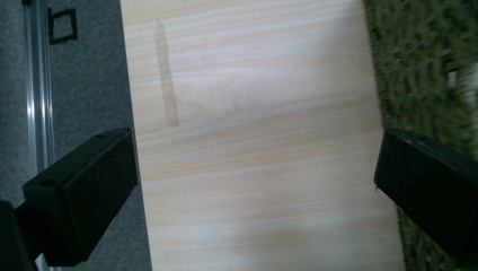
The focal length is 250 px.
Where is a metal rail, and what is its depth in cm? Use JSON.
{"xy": [36, 85], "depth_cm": 89.2}
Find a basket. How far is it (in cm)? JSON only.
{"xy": [423, 68], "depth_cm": 13.3}
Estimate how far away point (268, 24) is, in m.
0.193
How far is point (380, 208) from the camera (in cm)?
17.6
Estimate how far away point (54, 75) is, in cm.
91.1
